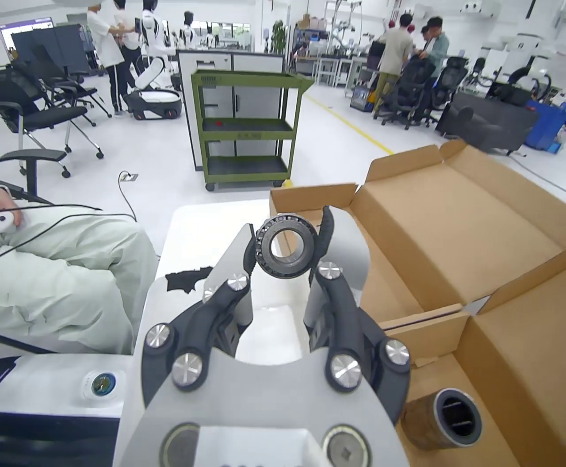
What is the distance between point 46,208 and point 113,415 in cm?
54.1

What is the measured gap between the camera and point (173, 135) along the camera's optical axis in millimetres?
2468

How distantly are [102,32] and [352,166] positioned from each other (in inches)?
124.12

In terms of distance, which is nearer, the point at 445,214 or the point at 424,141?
the point at 445,214

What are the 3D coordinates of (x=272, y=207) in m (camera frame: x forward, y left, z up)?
(0.458, 0.007, 0.035)

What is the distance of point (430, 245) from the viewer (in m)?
0.338

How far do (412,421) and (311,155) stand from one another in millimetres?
2125

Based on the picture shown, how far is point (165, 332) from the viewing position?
0.232 ft

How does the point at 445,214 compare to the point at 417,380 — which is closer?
the point at 417,380

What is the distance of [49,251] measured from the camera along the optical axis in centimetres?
53.5

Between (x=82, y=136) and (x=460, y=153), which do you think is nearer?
(x=460, y=153)

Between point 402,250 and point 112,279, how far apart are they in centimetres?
66.3

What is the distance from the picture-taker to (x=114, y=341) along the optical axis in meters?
0.526

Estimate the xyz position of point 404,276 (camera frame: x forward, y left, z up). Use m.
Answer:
(0.360, -0.227, -0.092)

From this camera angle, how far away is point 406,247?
364mm

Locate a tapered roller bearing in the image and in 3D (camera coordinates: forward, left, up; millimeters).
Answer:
[283,266], at (120, -5, -25)

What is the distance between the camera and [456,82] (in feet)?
8.930

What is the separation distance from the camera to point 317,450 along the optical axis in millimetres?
42
